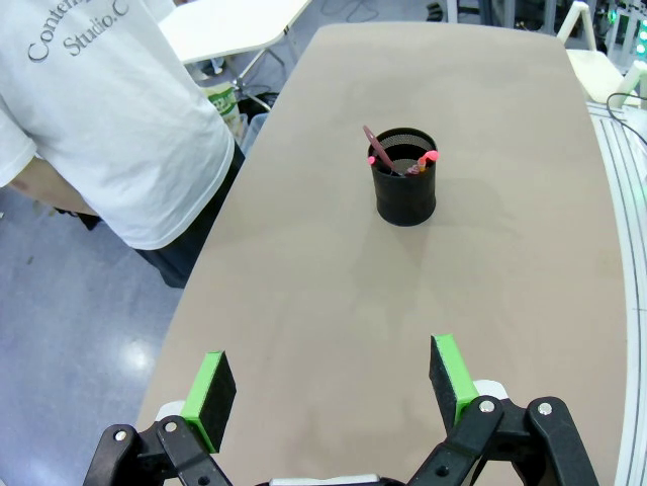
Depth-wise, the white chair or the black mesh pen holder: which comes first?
the black mesh pen holder
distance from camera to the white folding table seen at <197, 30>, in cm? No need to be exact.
103 centimeters
